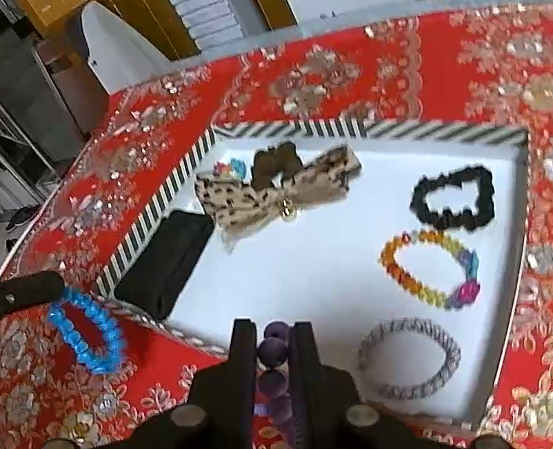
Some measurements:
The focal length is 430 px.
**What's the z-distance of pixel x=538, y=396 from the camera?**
It's about 19.7 centimeters away.

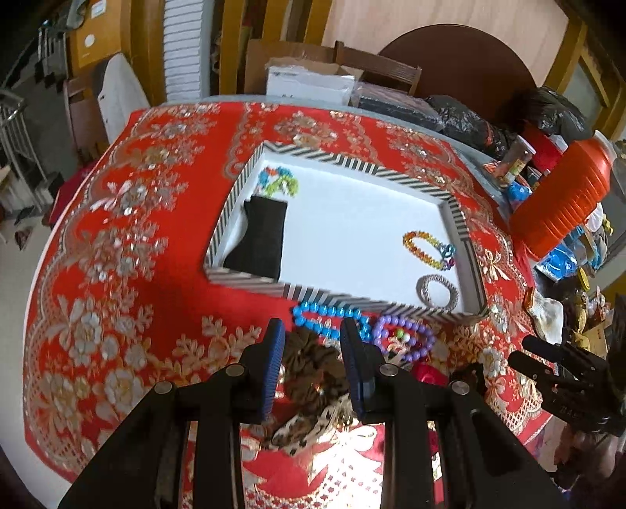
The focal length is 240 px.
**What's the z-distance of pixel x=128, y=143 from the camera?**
It's about 34.6 centimeters away.

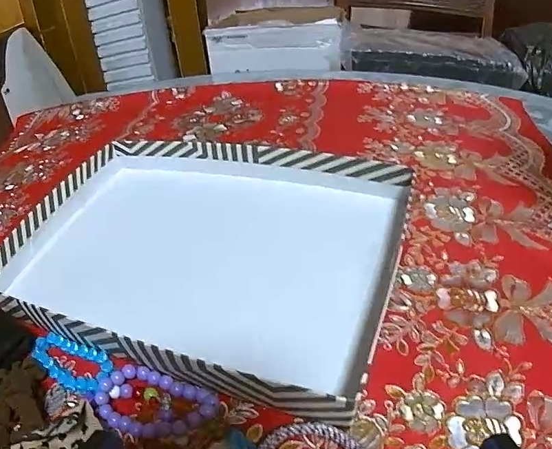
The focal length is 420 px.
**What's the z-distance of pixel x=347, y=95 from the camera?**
It's about 59.4 centimeters away.

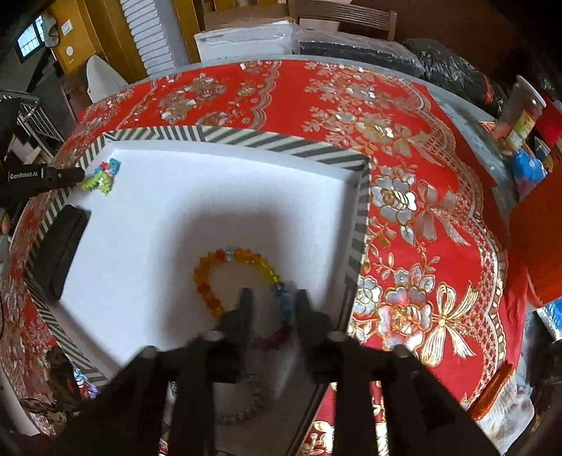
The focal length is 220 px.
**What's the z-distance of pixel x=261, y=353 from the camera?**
It's about 12.4 centimeters away.

